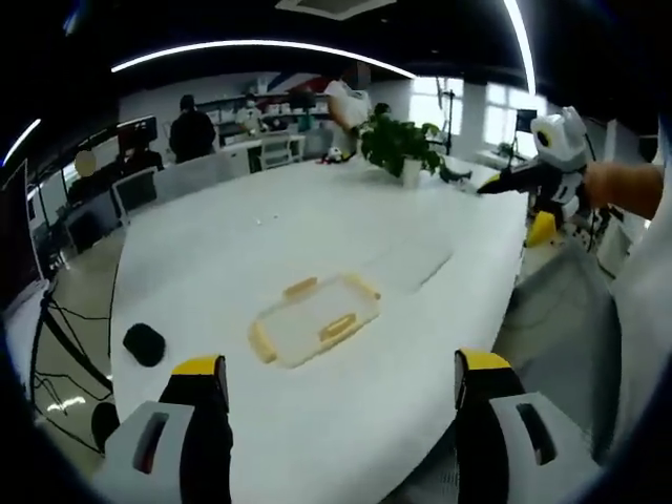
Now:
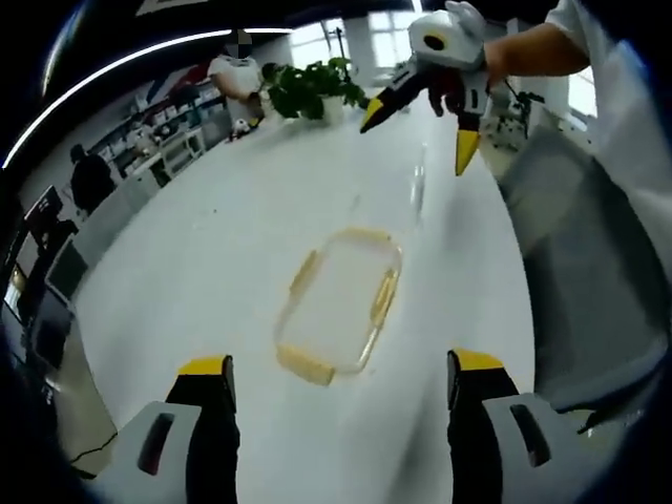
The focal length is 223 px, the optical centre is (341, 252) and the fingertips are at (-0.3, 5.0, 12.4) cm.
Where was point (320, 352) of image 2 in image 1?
[275, 342]
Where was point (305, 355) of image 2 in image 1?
[266, 338]
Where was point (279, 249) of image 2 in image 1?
[299, 266]
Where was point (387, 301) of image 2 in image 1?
[342, 335]
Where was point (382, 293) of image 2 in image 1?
[337, 326]
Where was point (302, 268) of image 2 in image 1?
[300, 284]
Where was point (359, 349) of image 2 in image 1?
[301, 354]
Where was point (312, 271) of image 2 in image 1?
[308, 291]
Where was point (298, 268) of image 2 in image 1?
[297, 282]
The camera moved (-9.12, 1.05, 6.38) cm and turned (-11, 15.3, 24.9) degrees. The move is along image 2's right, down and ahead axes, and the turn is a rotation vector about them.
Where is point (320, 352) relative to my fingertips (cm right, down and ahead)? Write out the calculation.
Match in image 1: (275, 342)
Lens distortion: small
Without the rotation = (275, 342) rotated by (11, -15.3, -24.9) degrees = (251, 335)
Parallax in x = 251 - 320 = -69 px
Pixels from centre = 251 - 341 = -90 px
Depth = (focal length * move right - pixels from centre * move ahead) / parallax = (223 * (-9.12) - (-90) * 6.38) / (-69) = (-2033.76 - (-574.2)) / (-69) = -1459.56 / (-69) = 21.2 cm
Right of the camera ≈ -2.2 cm
Down from the camera ≈ 10.2 cm
Offset = (right, down, depth) - fingertips = (-2.2, 10.2, 21.2) - (-0.3, 5.0, 12.4) = (-1.9, 5.2, 8.8) cm
Between the fingers? no
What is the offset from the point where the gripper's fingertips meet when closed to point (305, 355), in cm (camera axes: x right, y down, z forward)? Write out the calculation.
Match in image 1: (266, 338)
Lens distortion: small
Without the rotation = (266, 338) rotated by (11, -15.3, -24.9) degrees = (240, 336)
Parallax in x = 240 - 305 = -65 px
Pixels from centre = 240 - 341 = -101 px
Depth = (focal length * move right - pixels from centre * move ahead) / parallax = (223 * (-9.12) - (-101) * 6.38) / (-65) = (-2033.76 - (-644.38)) / (-65) = -1389.38 / (-65) = 21.4 cm
Right of the camera ≈ -3.8 cm
Down from the camera ≈ 10.8 cm
Offset = (right, down, depth) - fingertips = (-3.8, 10.8, 21.4) - (-0.3, 5.0, 12.4) = (-3.5, 5.8, 9.0) cm
Between the fingers? no
